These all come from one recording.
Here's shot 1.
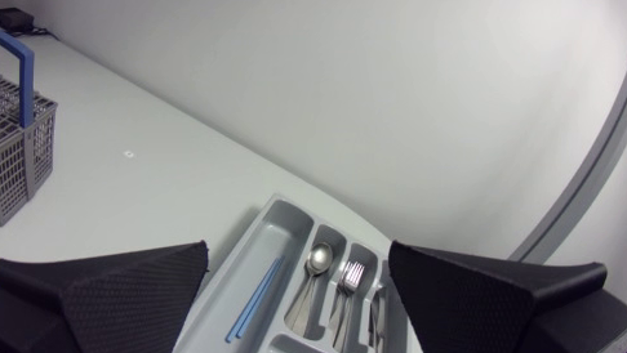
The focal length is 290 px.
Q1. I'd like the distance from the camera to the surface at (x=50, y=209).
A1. around 27.8 cm

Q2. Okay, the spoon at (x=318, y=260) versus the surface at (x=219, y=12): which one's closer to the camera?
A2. the spoon at (x=318, y=260)

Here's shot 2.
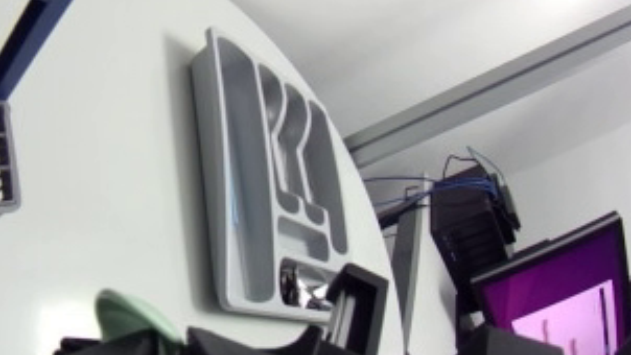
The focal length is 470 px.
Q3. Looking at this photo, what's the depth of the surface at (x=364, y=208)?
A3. around 95.8 cm

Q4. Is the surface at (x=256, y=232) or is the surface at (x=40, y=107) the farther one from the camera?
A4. the surface at (x=256, y=232)

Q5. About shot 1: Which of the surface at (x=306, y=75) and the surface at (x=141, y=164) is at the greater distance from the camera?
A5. the surface at (x=306, y=75)

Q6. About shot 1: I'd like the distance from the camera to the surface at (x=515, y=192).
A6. around 66.0 cm

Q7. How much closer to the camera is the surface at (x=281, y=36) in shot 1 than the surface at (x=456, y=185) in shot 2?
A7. 80.0 cm

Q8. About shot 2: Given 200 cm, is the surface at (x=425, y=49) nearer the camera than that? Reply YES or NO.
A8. YES

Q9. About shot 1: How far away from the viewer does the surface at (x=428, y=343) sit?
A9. around 7.2 cm

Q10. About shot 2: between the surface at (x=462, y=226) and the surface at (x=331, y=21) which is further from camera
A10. the surface at (x=462, y=226)

